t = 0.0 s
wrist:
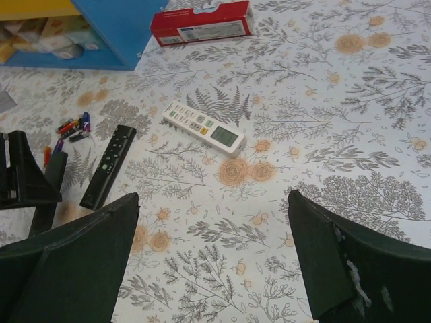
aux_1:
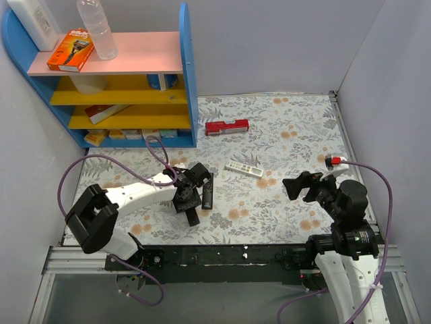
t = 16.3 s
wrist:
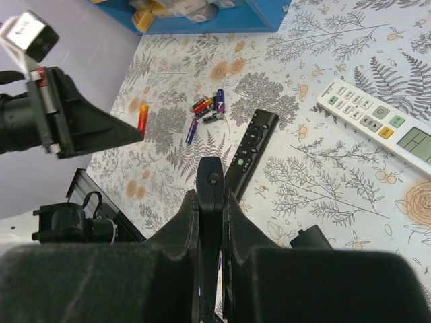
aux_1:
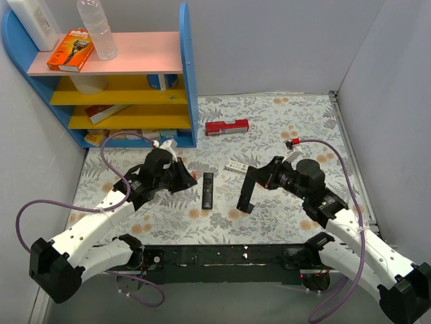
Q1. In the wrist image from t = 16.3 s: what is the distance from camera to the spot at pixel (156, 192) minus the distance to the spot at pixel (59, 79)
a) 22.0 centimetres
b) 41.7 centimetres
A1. a

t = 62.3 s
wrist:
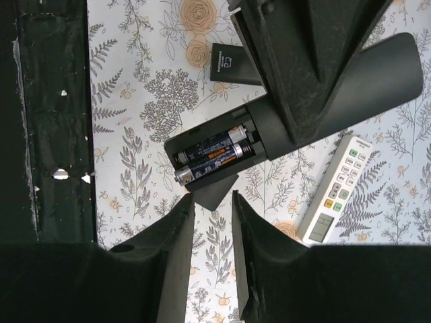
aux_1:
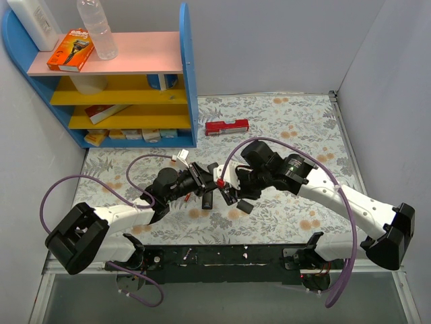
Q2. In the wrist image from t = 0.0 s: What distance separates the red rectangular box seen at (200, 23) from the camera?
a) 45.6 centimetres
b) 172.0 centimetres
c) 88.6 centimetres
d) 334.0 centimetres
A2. a

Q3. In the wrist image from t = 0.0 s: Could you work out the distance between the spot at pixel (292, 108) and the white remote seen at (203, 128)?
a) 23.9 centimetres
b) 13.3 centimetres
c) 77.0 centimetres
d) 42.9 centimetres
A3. b

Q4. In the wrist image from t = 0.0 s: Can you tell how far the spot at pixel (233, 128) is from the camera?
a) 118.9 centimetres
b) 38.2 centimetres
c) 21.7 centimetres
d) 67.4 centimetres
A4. b

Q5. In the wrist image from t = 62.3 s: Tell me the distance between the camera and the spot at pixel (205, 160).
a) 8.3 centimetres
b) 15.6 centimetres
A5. b

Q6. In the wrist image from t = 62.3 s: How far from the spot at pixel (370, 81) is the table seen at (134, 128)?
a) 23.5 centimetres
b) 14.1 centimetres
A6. a

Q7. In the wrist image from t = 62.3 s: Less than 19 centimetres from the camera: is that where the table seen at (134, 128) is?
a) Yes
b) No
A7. b

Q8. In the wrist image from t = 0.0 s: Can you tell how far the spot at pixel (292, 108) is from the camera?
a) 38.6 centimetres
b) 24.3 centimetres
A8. a

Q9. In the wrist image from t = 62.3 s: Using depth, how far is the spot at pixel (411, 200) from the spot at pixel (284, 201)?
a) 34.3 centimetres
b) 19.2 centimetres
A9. b

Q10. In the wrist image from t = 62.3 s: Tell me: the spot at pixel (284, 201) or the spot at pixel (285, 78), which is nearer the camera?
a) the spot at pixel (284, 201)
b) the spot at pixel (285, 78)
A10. b

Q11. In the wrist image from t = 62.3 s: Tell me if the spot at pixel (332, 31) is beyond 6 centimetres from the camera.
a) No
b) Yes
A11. b

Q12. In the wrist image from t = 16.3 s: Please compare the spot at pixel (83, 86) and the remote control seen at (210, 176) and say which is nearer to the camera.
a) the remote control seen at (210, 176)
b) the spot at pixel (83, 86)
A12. a

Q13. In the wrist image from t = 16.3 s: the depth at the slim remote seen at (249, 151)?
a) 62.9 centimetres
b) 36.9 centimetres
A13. b

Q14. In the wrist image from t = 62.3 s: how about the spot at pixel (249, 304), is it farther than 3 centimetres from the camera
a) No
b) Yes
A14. b

